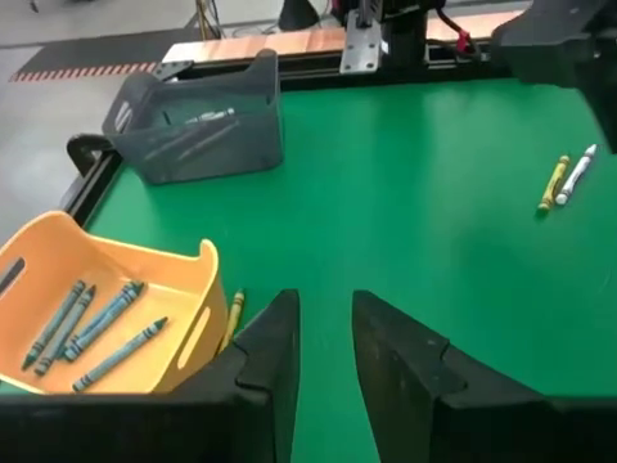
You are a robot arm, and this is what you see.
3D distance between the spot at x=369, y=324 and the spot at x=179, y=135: 0.41 m
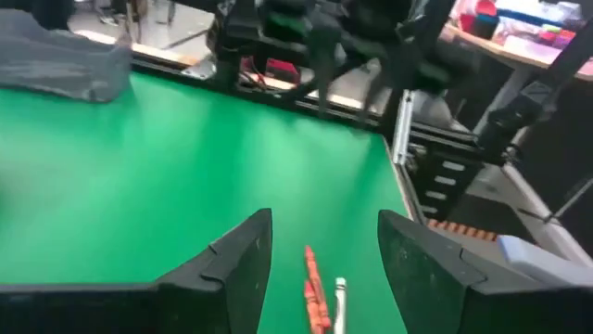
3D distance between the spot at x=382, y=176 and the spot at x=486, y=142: 0.33 m
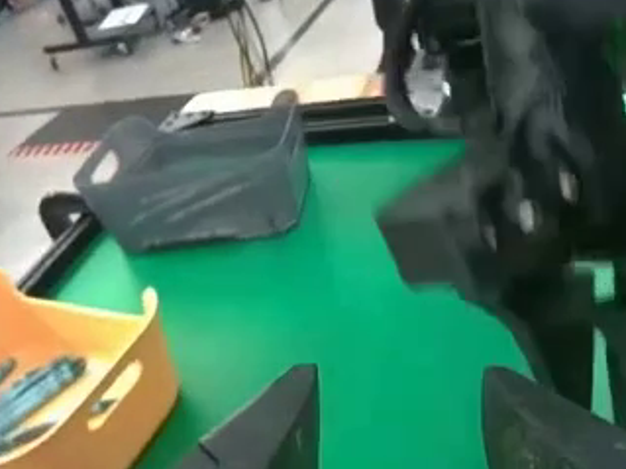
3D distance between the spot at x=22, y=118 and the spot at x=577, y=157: 4.09 m
